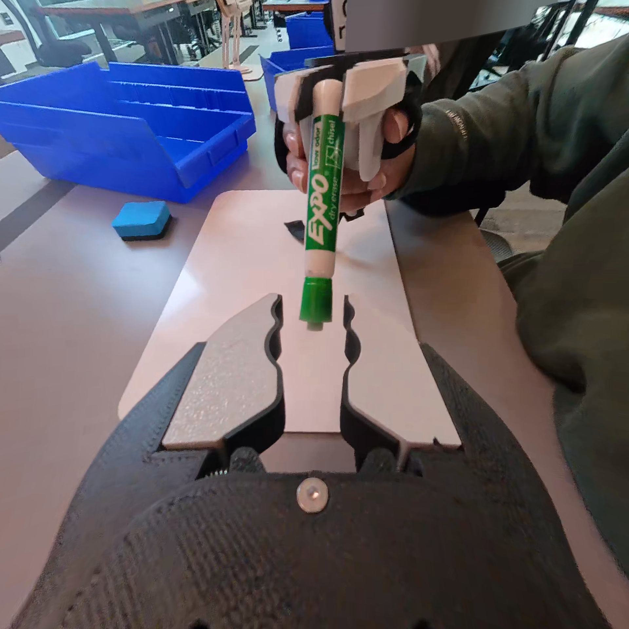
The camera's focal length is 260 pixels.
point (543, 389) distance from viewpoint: 7.9 inches.
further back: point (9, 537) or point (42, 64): Point (42, 64).
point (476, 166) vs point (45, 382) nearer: Point (45, 382).
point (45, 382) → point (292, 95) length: 10.6 inches.
